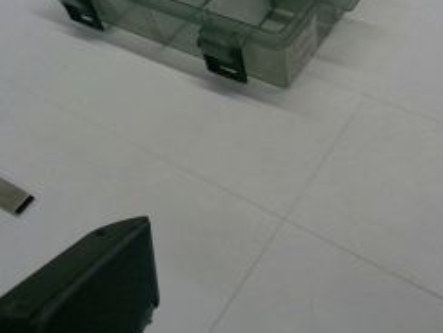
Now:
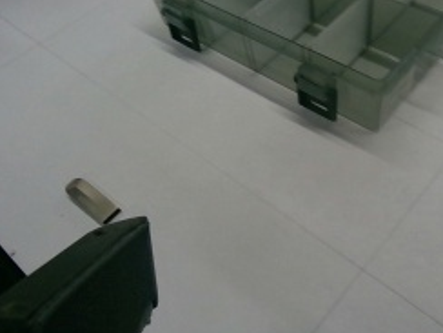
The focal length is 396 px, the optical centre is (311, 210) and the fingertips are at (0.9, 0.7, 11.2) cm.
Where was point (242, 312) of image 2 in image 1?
[168, 277]
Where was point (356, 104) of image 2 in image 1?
[263, 62]
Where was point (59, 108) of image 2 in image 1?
out of view
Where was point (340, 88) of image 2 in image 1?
[245, 48]
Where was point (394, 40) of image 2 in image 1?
out of view
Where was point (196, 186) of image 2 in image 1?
[112, 163]
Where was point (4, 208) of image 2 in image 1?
out of view
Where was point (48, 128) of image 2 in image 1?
out of view
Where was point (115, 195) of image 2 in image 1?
[26, 183]
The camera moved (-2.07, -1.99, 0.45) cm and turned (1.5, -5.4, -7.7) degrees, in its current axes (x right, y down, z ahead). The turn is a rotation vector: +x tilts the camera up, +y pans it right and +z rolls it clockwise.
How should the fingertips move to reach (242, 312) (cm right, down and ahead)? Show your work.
Match in image 1: (168, 277)
Lens distortion: small
Corrected for the turn = (168, 277) rotated by (-1.5, 5.4, 7.7) degrees = (200, 269)
Disparity in y = 269 - 312 = -43 px
Pixels from centre = 269 - 210 = 59 px
Depth = (focal length · move down - pixels from centre · move ahead) / disparity = (396 · (-1.99) - 59 · 0.45) / (-43) = (-788.04 - 26.55) / (-43) = -814.59 / (-43) = 18.9 cm
Right of the camera = (x - centre x) · depth / focal length = (242 - 311) · 18.9 / 396 = -3.3 cm
Down from the camera = (y - centre y) · depth / focal length = (312 - 210) · 18.9 / 396 = 4.9 cm
From the fingertips = (right, down, depth) - fingertips = (-3.3, 4.9, 18.9) - (0.9, 0.7, 11.2) = (-4.2, 4.2, 7.7) cm
Between the fingers? no
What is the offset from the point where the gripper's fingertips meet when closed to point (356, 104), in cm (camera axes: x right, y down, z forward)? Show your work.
Match in image 1: (263, 62)
Lens distortion: small
Corrected for the turn = (263, 62) rotated by (-1.5, 5.4, 7.7) degrees = (320, 72)
Disparity in x = 320 - 356 = -36 px
Pixels from centre = 320 - 311 = 9 px
Depth = (focal length · move right - pixels from centre · move ahead) / disparity = (396 · (-2.07) - 9 · 0.45) / (-36) = (-819.72 - 4.05) / (-36) = -823.77 / (-36) = 22.9 cm
Right of the camera = (x - centre x) · depth / focal length = (356 - 311) · 22.9 / 396 = 2.6 cm
Down from the camera = (y - centre y) · depth / focal length = (104 - 210) · 22.9 / 396 = -6.1 cm
From the fingertips = (right, down, depth) - fingertips = (2.6, -6.1, 22.9) - (0.9, 0.7, 11.2) = (1.7, -6.8, 11.7) cm
Between the fingers? no
